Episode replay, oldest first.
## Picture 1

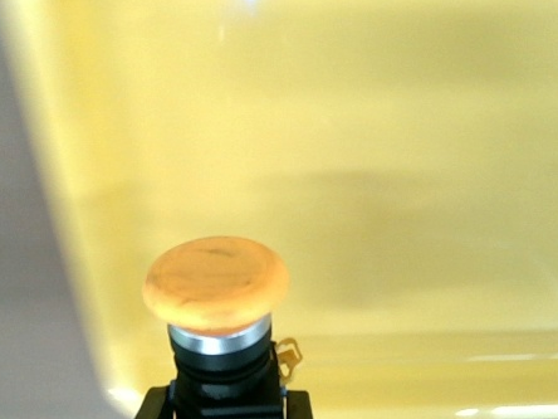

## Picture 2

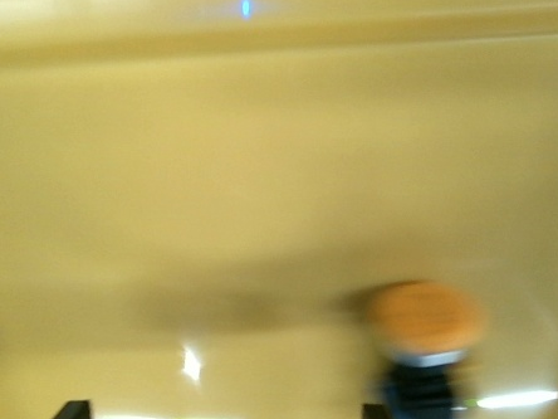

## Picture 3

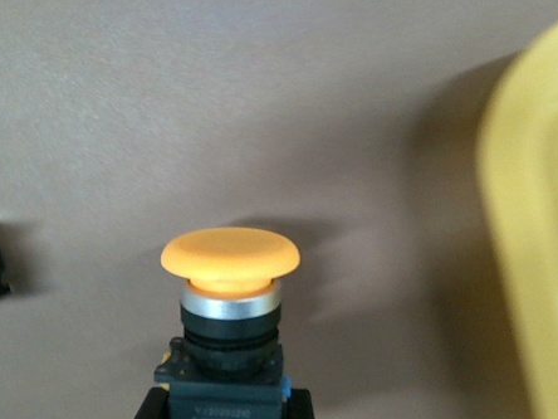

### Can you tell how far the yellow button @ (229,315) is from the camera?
~0.124 m

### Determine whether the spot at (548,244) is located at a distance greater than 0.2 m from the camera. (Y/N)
N

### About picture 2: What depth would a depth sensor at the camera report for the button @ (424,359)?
~0.191 m

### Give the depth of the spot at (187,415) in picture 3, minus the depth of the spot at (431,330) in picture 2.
-0.068 m

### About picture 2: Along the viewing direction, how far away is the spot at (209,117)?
~0.179 m

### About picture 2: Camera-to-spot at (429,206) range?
~0.198 m

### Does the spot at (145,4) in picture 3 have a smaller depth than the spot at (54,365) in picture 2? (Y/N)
Y

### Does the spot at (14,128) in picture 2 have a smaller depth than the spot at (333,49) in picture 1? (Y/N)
Y

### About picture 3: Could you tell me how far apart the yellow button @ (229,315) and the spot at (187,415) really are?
~0.030 m

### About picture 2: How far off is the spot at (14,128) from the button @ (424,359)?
~0.179 m

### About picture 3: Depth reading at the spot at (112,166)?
~0.173 m

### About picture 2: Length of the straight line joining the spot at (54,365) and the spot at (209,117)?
~0.143 m

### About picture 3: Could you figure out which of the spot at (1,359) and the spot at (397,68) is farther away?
The spot at (1,359)

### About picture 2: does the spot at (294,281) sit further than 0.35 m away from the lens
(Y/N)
N

